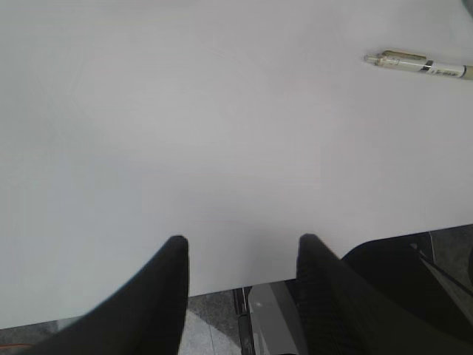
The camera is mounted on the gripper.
(1) What lateral and vertical jog brings the TCP onto the line toward the cream pen at 421,65? (Unit: meters)
Solution: right: 0.169; up: 0.037
(2) How much approach distance remains between the fingertips and the cream pen at 421,65? (Unit: meters) Leave out the unit.
Solution: 0.255
